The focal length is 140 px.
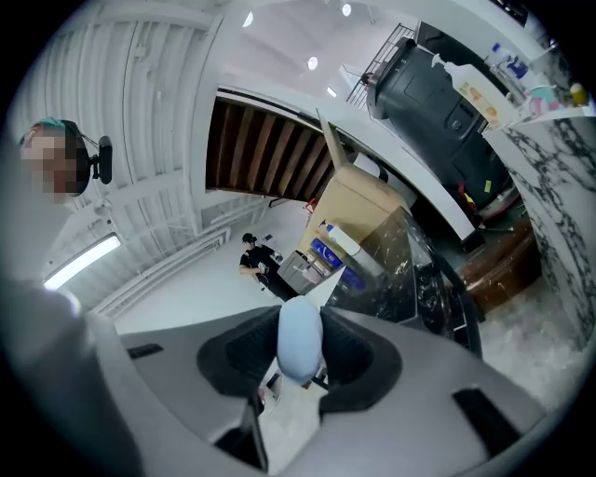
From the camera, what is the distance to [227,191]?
2150 mm

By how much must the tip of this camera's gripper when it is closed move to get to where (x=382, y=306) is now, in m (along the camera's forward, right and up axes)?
(0.084, 0.136, -0.055)

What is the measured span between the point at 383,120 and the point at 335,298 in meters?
1.059

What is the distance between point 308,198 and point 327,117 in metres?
2.272

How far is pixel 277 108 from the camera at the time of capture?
1.724 meters

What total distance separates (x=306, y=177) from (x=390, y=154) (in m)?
2.040

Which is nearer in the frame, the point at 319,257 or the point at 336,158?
the point at 336,158

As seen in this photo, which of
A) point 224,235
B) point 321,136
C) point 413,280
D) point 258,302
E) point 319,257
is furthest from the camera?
point 224,235

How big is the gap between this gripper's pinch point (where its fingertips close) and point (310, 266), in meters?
0.772

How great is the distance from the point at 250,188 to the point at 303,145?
3.632 feet

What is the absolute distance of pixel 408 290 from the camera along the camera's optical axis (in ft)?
0.538

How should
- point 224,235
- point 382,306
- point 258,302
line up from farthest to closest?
point 224,235 > point 258,302 > point 382,306

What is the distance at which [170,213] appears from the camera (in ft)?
5.605

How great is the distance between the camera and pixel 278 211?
400.7 centimetres

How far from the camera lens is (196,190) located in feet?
5.298

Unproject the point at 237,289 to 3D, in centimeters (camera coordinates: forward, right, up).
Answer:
(244.8, -118.3, -98.6)

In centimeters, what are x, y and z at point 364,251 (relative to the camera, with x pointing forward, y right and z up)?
(49.8, 24.0, -5.2)

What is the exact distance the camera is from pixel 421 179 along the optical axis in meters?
0.540

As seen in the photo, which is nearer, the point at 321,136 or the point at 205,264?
the point at 321,136

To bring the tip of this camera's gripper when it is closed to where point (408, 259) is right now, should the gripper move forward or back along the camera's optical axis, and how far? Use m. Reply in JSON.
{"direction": "forward", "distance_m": 0.111}

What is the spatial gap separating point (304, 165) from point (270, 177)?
2.105 feet

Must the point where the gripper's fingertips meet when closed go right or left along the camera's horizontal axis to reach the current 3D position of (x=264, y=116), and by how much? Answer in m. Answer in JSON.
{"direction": "left", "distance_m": 0.459}

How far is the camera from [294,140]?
1882mm

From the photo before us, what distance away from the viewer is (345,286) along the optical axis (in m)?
0.396

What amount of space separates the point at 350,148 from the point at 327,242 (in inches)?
89.61

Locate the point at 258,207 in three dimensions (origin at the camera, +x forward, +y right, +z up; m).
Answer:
(3.277, -1.013, 0.726)

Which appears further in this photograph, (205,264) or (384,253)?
(205,264)
